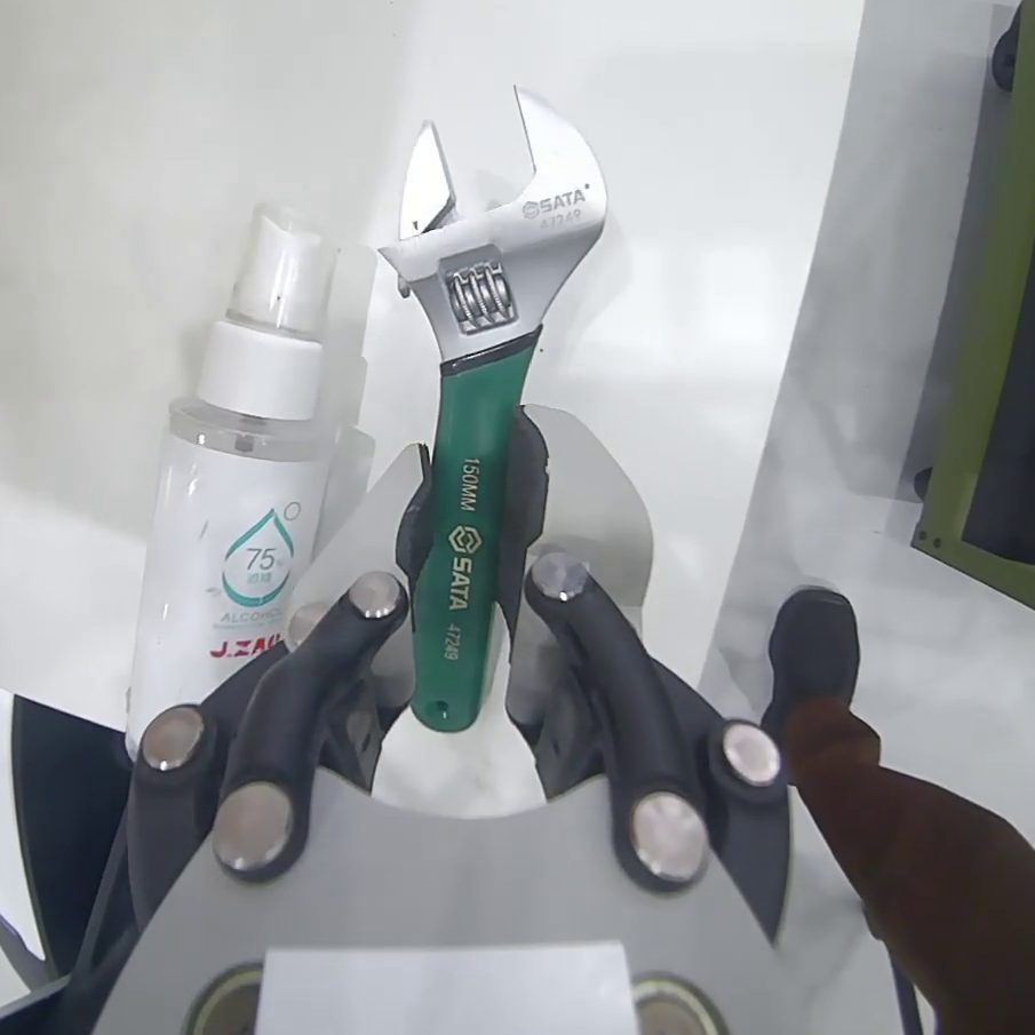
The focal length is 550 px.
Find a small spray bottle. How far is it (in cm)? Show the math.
Pixel: (247, 448)
Edges: (160, 472), (321, 500)
Size in pixels = sqrt((321 - 160)^2 + (500 - 472)^2) = 163 px
Physical size ≈ 3.7 cm
Distance from the camera = focal length * physical size / size in pixels = 550 * 3.7 / 163 = 12.5 cm
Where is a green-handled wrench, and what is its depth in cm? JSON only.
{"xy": [486, 276], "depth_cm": 11.0}
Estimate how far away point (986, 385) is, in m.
0.531
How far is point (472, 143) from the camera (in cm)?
13.1
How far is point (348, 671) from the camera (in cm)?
7.8
